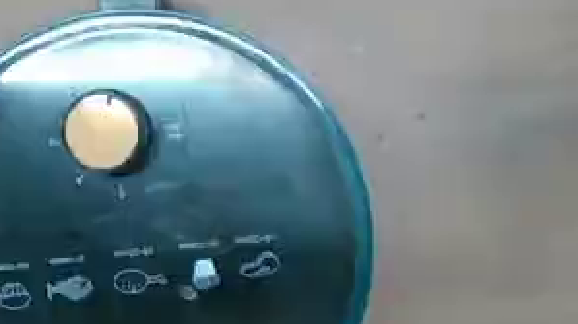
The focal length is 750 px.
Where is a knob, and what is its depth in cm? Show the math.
Pixel: (107, 129)
Endpoints: (64, 131), (146, 131)
Apparent size = 146 − 64 = 82 px
True size ≈ 3.3 cm
Depth = focal length × true size ÷ apparent size = 750 × 3.3 ÷ 82 = 30.2 cm
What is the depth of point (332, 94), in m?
0.580
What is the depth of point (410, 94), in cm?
57.8
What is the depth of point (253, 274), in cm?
33.1
